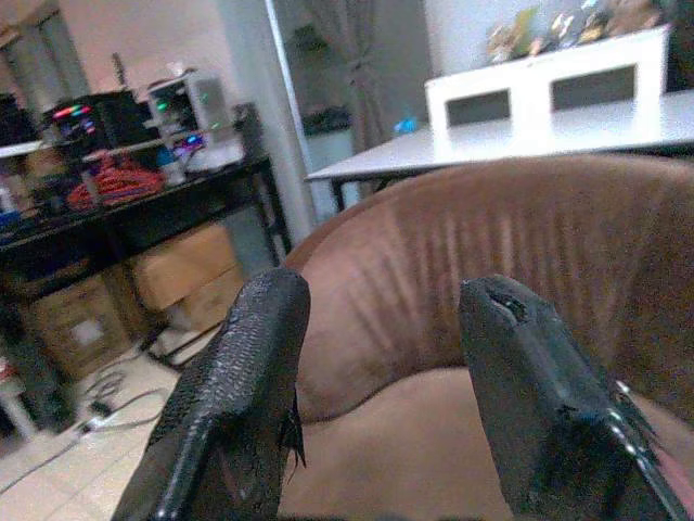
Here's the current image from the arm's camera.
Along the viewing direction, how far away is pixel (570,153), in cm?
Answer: Around 84.8cm.
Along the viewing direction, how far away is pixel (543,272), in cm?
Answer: Around 76.6cm.
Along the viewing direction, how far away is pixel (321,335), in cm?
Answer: Around 78.2cm.
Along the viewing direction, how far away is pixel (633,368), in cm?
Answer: Around 69.4cm.
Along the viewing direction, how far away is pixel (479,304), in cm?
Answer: Around 8.7cm.
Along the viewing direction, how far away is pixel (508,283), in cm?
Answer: Around 9.3cm.
